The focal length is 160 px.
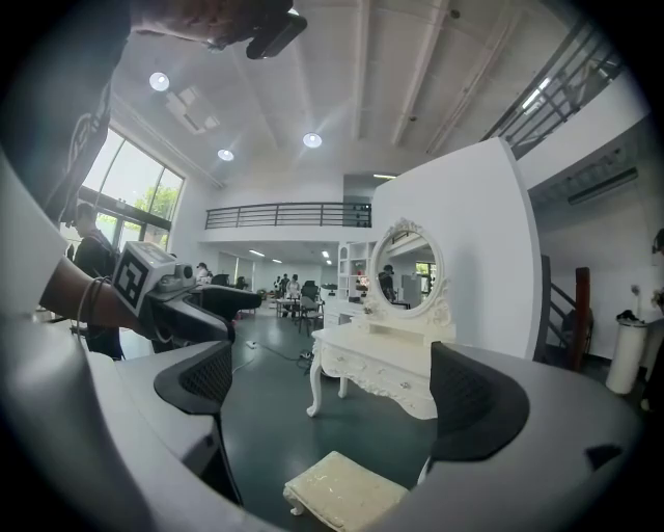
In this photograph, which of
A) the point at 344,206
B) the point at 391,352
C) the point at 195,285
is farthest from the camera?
the point at 344,206

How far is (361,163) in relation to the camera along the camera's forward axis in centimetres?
494.5

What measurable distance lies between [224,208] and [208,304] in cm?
607.6

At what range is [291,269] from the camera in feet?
20.527

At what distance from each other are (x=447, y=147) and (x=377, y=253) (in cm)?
626.4

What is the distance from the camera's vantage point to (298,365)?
75.42 inches

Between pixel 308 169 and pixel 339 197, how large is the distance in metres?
1.640

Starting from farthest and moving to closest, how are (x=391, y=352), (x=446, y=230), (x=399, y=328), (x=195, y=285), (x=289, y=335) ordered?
(x=289, y=335)
(x=446, y=230)
(x=399, y=328)
(x=391, y=352)
(x=195, y=285)

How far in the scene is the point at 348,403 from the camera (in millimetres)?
1216

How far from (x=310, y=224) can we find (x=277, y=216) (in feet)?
3.641

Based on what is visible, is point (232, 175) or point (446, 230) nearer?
point (446, 230)

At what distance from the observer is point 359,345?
89.9 cm

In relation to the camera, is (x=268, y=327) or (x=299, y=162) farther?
(x=299, y=162)

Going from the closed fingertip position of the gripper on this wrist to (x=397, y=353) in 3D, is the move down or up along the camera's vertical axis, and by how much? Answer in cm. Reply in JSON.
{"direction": "down", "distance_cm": 43.2}

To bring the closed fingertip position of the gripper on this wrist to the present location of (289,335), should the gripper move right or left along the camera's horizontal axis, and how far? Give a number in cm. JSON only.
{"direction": "left", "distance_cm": 87.0}

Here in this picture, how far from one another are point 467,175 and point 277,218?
15.583 ft

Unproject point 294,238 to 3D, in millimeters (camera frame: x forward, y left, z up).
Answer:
(4650, 1133, 856)

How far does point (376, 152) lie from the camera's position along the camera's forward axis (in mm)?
4834

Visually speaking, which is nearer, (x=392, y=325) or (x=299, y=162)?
(x=392, y=325)

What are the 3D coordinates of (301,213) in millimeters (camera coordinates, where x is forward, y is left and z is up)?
(4755, 948, 1671)

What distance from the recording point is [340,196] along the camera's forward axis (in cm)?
488.3

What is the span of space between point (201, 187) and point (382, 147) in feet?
22.078

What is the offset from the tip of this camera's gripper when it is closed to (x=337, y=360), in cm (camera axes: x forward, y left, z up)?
(81.2, -4.6, -54.1)

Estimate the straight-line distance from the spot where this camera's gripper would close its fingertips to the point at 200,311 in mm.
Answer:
132

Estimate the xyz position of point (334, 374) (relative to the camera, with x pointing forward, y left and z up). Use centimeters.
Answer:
(91.8, -2.0, -70.9)

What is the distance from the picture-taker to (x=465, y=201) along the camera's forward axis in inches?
38.41

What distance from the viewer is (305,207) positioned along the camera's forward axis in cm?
479.6
